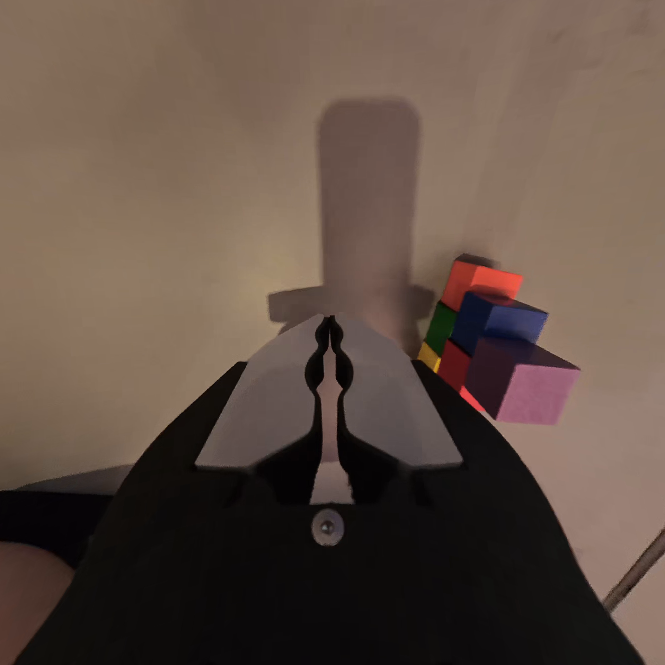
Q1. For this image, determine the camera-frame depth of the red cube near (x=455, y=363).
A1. 13.6 centimeters

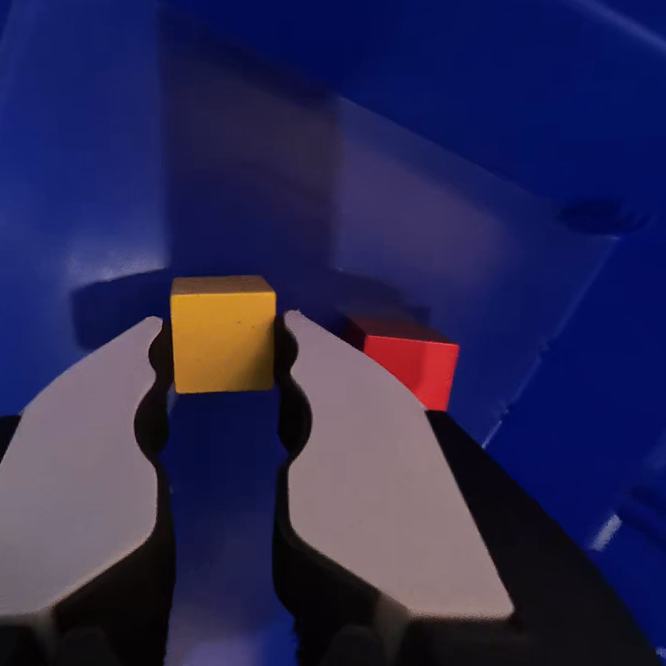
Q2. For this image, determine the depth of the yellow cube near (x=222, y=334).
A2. 12.3 centimeters

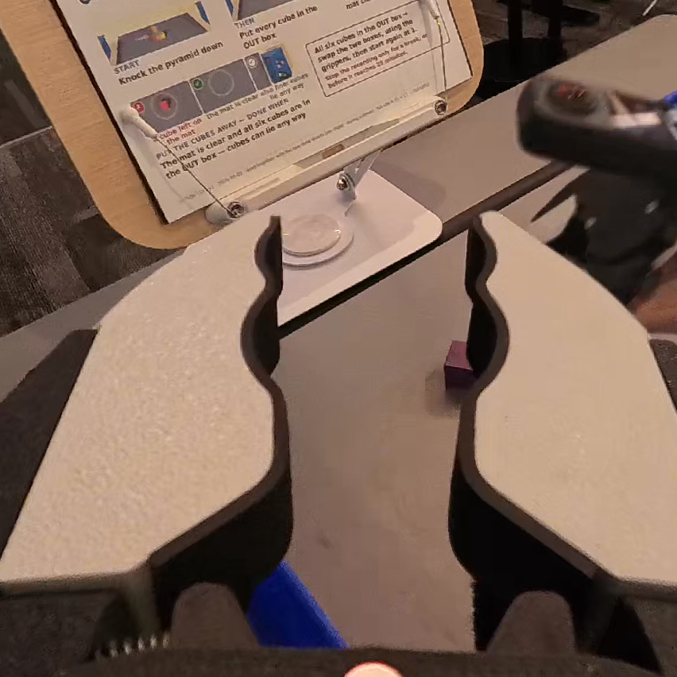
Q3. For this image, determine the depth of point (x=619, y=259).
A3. 32.3 centimeters

